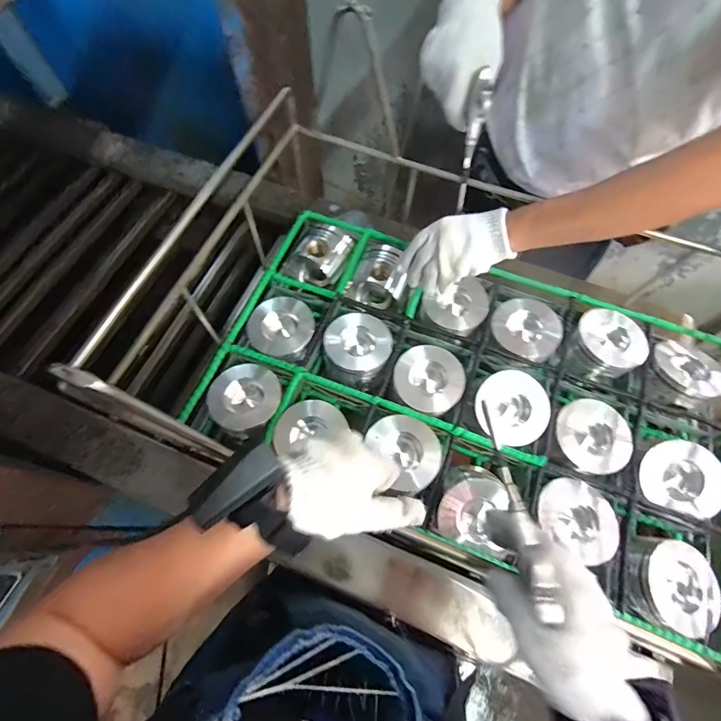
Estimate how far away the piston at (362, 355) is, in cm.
67.3
